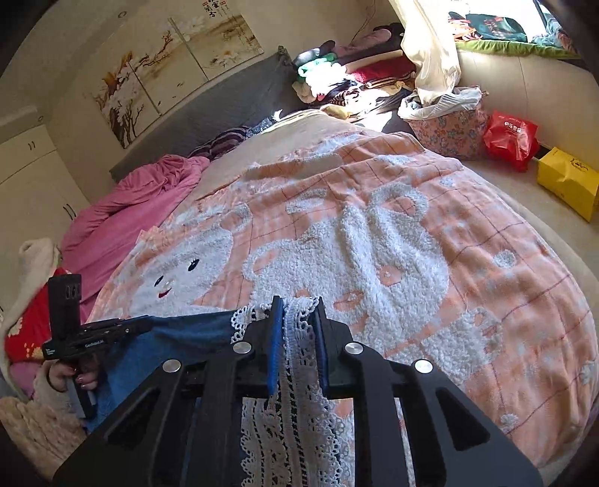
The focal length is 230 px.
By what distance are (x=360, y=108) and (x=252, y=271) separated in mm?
1393

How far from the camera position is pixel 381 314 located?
0.568 ft

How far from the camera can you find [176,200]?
99.0 centimetres

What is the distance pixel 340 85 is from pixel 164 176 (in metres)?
1.233

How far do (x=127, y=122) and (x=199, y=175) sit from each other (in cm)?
157.7

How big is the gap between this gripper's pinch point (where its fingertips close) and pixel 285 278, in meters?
0.125

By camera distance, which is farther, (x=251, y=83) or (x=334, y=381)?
(x=251, y=83)

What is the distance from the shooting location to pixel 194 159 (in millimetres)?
1410

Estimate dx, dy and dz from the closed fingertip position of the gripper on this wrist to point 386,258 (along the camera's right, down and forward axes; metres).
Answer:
(0.084, -0.025, 0.079)

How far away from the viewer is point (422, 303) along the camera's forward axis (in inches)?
6.40

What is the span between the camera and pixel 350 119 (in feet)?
4.264

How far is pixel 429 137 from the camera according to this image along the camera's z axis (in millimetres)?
1054

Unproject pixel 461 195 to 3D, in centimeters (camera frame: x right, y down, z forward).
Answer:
(18.7, -5.8, 20.8)

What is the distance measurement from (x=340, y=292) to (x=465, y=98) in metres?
1.278

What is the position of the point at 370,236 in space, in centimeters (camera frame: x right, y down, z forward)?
(7.8, -1.0, 23.3)

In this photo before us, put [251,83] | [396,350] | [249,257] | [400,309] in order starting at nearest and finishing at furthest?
[396,350] → [400,309] → [249,257] → [251,83]

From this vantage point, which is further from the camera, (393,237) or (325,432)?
(393,237)

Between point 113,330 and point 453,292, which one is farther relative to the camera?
point 113,330

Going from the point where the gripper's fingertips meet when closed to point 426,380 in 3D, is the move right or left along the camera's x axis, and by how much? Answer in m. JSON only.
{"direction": "right", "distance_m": 0.041}

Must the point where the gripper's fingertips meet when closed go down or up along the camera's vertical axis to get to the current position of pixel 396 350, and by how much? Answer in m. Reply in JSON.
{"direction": "down", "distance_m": 0.041}

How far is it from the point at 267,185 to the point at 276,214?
0.162 metres

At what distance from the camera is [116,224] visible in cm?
72.3

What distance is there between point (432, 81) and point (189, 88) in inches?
81.60

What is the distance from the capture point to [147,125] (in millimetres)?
1755

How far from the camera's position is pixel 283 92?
1666 mm

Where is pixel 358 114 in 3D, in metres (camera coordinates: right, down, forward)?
(0.395, -0.856, 1.277)

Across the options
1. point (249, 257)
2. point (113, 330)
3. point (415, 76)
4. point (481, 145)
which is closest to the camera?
point (113, 330)
